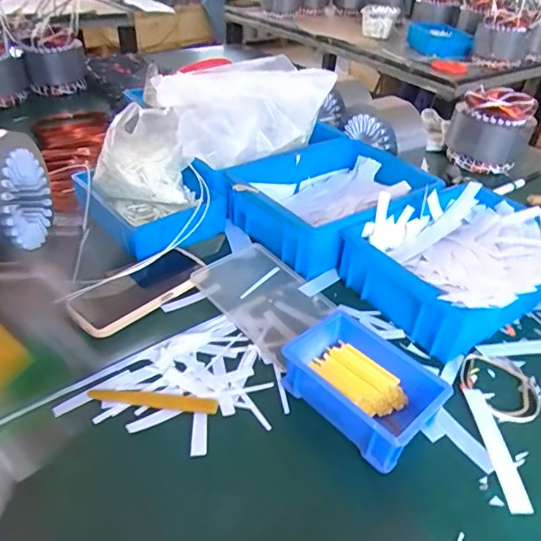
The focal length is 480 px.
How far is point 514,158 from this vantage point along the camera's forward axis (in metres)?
0.965

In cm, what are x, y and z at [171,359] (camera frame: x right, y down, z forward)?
(-11.0, 9.9, 53.3)

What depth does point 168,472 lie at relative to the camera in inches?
16.84

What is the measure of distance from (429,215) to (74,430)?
1.768 feet

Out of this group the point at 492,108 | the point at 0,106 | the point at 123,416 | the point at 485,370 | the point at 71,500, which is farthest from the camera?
the point at 0,106

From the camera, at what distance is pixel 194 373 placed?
1.726 ft

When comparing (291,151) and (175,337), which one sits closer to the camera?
(175,337)

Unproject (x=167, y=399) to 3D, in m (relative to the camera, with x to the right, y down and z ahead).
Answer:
(-0.106, 0.133, 0.495)

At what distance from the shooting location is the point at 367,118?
825 millimetres

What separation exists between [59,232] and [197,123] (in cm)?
24.1

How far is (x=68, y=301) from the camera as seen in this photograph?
59.1 centimetres

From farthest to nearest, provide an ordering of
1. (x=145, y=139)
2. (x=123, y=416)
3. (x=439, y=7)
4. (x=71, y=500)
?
(x=439, y=7)
(x=145, y=139)
(x=123, y=416)
(x=71, y=500)

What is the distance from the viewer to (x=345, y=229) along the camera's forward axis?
0.619 m

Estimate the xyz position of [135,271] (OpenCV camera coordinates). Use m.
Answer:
(-0.174, 0.001, 0.620)

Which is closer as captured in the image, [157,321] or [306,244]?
[157,321]

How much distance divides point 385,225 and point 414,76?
2.870 ft

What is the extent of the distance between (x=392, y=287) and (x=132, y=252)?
34.2 centimetres

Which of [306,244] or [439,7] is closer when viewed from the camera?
[306,244]

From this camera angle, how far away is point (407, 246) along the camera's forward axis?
0.663 meters

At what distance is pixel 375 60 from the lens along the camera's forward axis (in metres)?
1.372

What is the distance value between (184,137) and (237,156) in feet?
0.268

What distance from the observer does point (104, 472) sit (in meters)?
0.427

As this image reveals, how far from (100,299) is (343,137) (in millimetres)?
505
